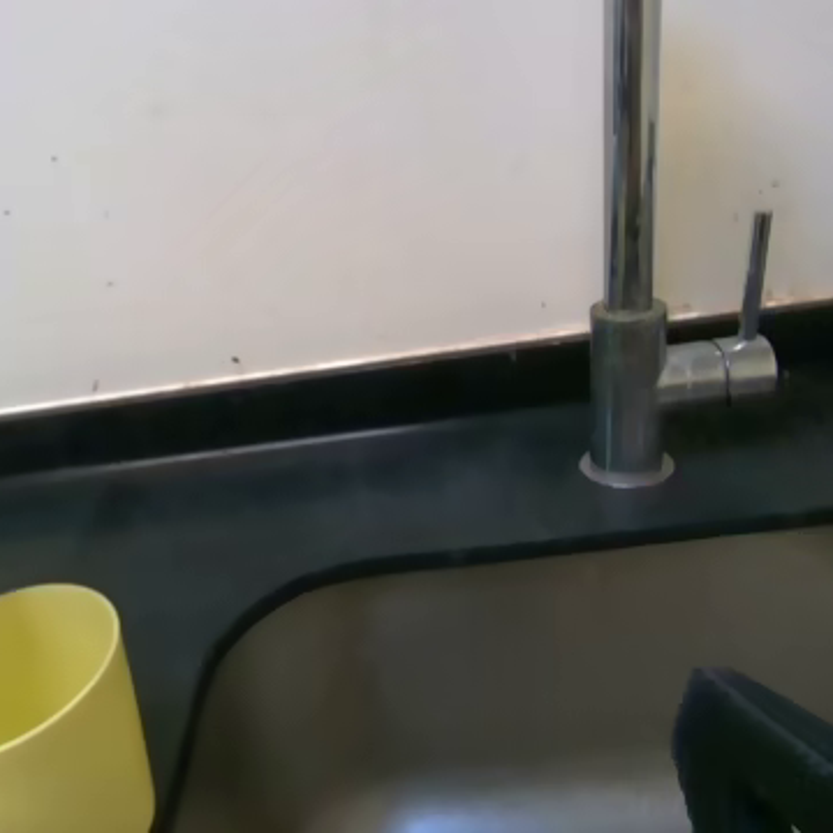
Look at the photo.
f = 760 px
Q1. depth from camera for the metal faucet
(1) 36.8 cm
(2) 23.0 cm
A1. 1

